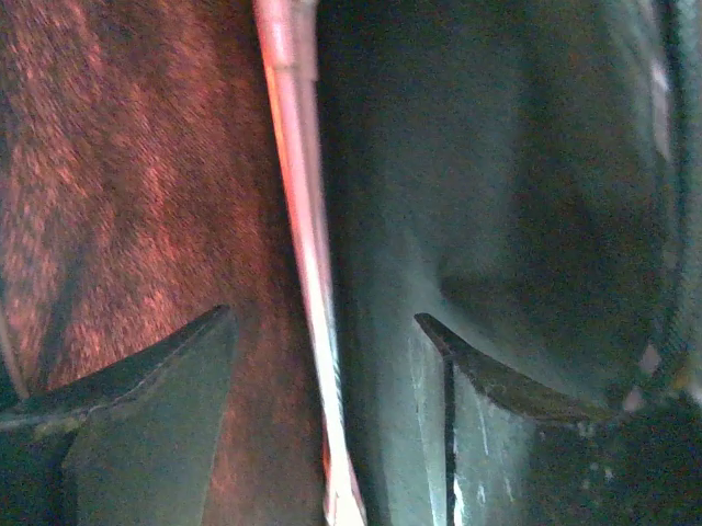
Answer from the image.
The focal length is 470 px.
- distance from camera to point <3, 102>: 10.8 centimeters.
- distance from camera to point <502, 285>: 13.4 centimeters.
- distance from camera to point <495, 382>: 8.6 centimeters.
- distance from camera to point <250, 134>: 15.1 centimeters.
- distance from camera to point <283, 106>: 14.4 centimeters.
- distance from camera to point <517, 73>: 11.2 centimeters.
